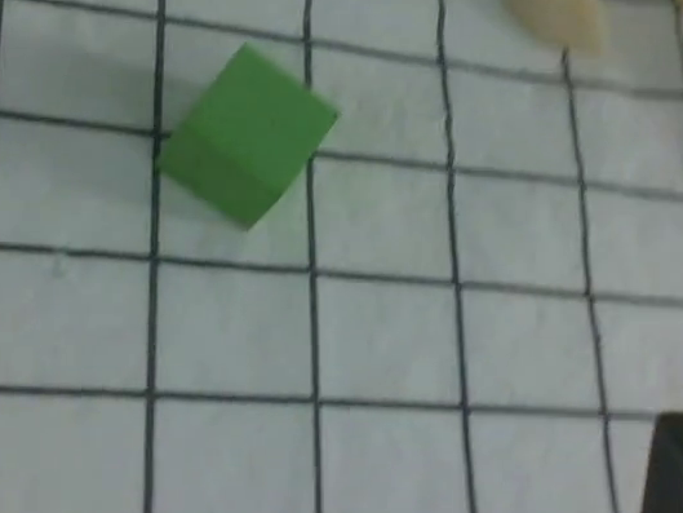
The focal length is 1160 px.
**Question:** How far away from the viewer does the spot at (572, 175) sit (cm)? A rough figure will do.
**Answer:** 40 cm.

**Question:** Estimate, in the real 3D scene, the distance from the spot at (151, 18) to the spot at (572, 175). [cm] A rough figure will do.
**Answer:** 15 cm.

**Question:** How much is the distance from the spot at (607, 255) to the spot at (455, 399) (cm)? A rough figure will do.
**Answer:** 8 cm.

**Question:** Please tell me the depth of the spot at (151, 18) as seen from the camera. [cm] A rough figure will do.
**Answer:** 35 cm.

**Question:** More than 64 cm between the camera and the spot at (546, 235)? Answer yes or no.
**Answer:** No.

**Question:** Taking 92 cm as the threshold, is the spot at (610, 438) beyond it from the camera? Answer yes or no.
**Answer:** No.

**Question:** Could you tell me how far apart the spot at (324, 248) and the spot at (610, 438) really are (cm)? A rough figure will do.
**Answer:** 11 cm.

**Question:** How far back from the lens is the spot at (324, 248) (cm)? A rough figure will do.
**Answer:** 36 cm.

